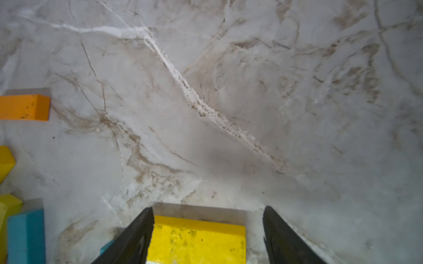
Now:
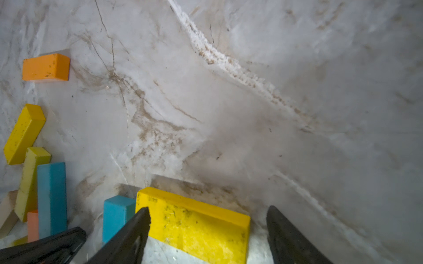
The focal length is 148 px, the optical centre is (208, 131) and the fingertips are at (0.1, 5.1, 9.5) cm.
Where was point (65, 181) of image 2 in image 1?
[44, 230]
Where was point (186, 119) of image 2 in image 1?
[182, 162]
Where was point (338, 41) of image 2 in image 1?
[296, 108]
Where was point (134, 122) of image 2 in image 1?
[129, 165]
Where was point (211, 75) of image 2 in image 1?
[203, 125]
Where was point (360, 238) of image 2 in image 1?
[321, 251]
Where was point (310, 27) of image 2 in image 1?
[277, 95]
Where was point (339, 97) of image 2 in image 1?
[300, 147]
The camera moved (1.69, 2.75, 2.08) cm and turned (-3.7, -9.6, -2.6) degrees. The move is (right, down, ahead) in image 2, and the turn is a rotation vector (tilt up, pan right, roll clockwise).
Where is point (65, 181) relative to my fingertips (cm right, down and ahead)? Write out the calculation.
In image 1: (44, 230)
Lens distortion: small
Without the rotation = (44, 230) rotated by (3.7, 9.6, 2.6) degrees = (92, 198)
Parallax in x = 92 - 65 = 27 px
Pixels from centre = 92 - 208 = -116 px
Depth = (focal length * move right - pixels from centre * move ahead) / parallax = (148 * 1.69 - (-116) * 2.08) / 27 = (250.12 - (-241.28)) / 27 = 491.4 / 27 = 18.2 cm
Right of the camera: about -17.6 cm
Down from the camera: about 5.8 cm
Offset = (right, down, depth) - fingertips = (-17.6, 5.8, 18.2) - (0.1, 5.1, 9.5) = (-17.7, 0.7, 8.7) cm
Between the fingers? no
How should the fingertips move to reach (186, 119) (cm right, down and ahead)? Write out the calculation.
In image 1: (182, 162)
Lens distortion: small
Without the rotation = (182, 162) rotated by (3.7, 9.6, 2.6) degrees = (206, 151)
Parallax in y = 151 - 119 = 32 px
Pixels from centre = 151 - 131 = 20 px
Depth = (focal length * move down - pixels from centre * move ahead) / parallax = (148 * 2.75 - 20 * 2.08) / 32 = (407 - 41.6) / 32 = 365.4 / 32 = 11.4 cm
Right of the camera = (x - centre x) * depth / focal length = (186 - 208) * 11.4 / 148 = -1.7 cm
Down from the camera = (y - centre y) * depth / focal length = (119 - 131) * 11.4 / 148 = -0.9 cm
Offset = (right, down, depth) - fingertips = (-1.7, -0.9, 11.4) - (0.1, 5.1, 9.5) = (-1.8, -6.0, 1.9) cm
Between the fingers? no
